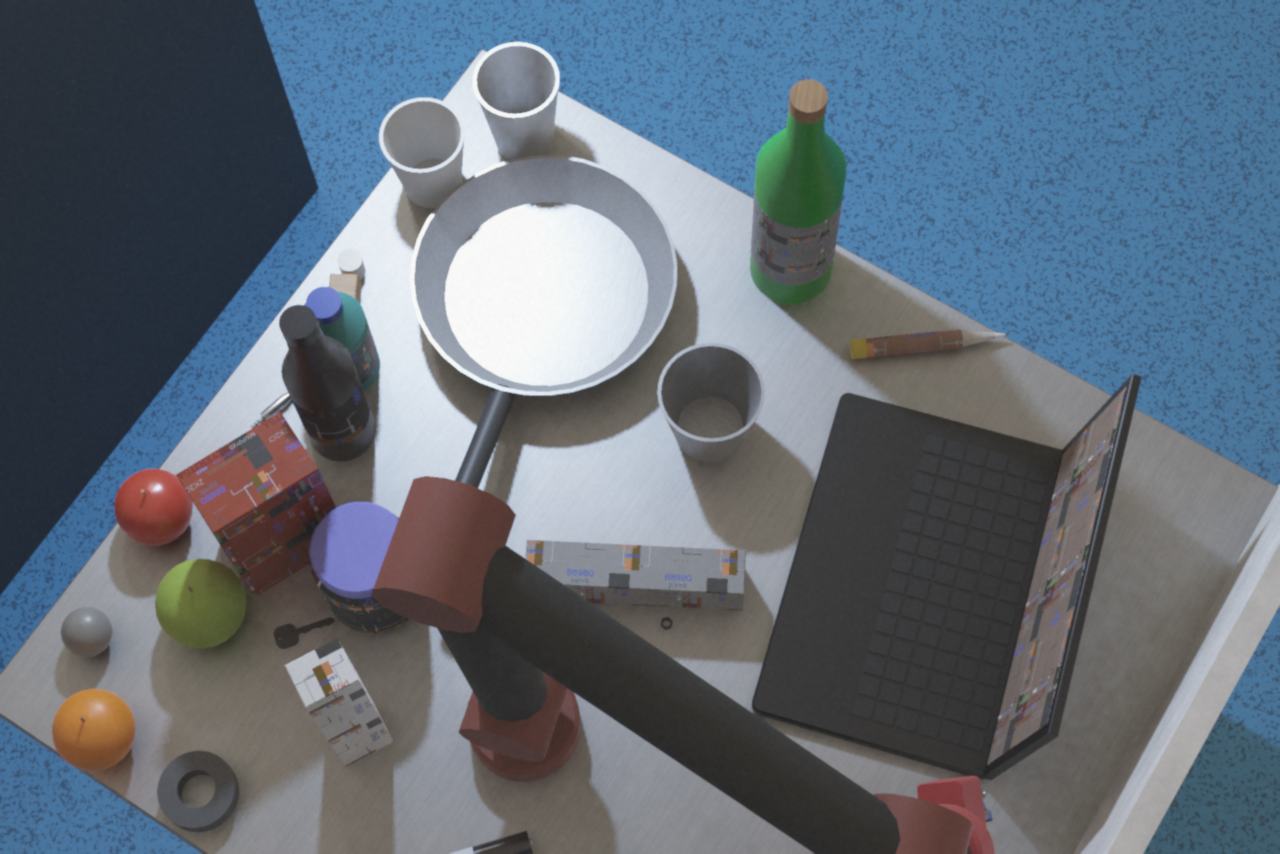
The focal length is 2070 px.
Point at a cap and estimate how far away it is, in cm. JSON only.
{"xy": [351, 262], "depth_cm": 189.2}
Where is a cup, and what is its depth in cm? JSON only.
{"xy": [518, 91], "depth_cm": 193.8}
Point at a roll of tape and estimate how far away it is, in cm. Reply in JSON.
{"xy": [182, 775], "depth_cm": 172.2}
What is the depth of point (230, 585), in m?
1.743
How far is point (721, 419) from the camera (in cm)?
184.8
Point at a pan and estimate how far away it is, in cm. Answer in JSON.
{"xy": [541, 282], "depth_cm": 190.2}
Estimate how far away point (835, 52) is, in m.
2.709
